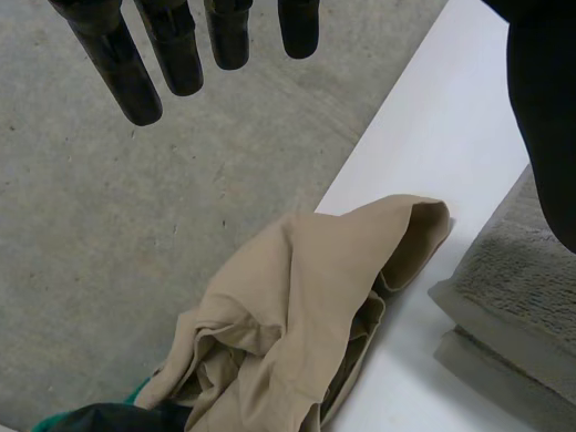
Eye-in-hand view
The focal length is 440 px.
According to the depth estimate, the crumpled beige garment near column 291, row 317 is 366 mm from the camera.
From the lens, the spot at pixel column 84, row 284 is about 573 mm away.
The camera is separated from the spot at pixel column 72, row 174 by 557 mm.
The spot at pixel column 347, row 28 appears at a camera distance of 620 mm.
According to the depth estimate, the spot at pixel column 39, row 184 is 550 mm from the camera.
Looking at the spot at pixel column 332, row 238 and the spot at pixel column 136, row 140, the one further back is the spot at pixel column 136, row 140.
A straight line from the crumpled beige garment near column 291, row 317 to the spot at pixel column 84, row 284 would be 336 mm long.
